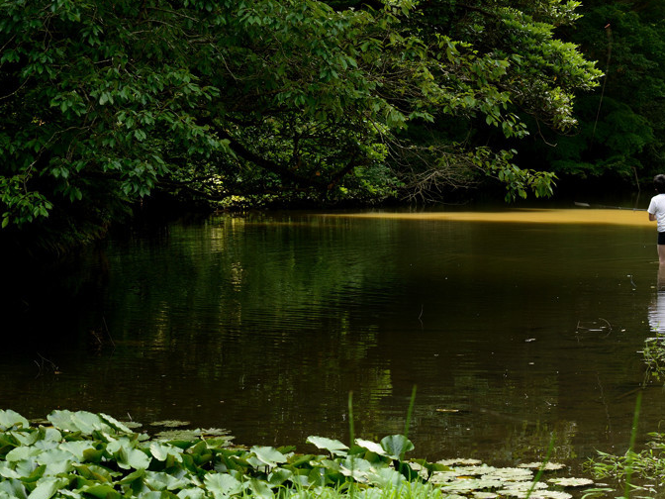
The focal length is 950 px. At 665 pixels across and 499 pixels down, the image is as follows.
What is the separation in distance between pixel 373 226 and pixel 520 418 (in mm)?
21100

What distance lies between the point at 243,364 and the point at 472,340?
272cm

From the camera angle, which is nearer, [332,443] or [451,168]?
[332,443]

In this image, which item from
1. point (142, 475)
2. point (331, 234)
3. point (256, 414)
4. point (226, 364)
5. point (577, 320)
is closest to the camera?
point (142, 475)

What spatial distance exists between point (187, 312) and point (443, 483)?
822 cm

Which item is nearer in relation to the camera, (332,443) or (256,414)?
(332,443)

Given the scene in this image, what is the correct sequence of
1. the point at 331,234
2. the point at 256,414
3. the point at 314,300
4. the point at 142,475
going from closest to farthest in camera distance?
1. the point at 142,475
2. the point at 256,414
3. the point at 314,300
4. the point at 331,234

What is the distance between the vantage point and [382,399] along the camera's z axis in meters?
8.26

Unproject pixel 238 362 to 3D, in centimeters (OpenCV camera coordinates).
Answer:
(-97, 118, 993)

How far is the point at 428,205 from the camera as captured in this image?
1549 inches

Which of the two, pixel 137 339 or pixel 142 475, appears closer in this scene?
pixel 142 475

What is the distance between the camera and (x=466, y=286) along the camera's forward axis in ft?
50.7

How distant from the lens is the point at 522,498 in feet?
17.9

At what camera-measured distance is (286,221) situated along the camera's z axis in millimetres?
31010

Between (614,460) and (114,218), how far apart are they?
15976mm

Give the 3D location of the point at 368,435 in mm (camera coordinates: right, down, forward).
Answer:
(273, 1403, 7143)

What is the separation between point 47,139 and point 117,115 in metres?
1.25

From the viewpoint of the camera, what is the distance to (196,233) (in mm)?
27614

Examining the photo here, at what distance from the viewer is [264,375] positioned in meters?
9.31

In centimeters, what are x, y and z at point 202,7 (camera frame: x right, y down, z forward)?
(-131, -244, 978)

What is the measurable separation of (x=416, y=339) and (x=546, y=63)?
24.4 ft

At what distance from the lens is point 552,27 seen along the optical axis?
57.8ft

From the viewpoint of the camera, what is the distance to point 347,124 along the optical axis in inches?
534
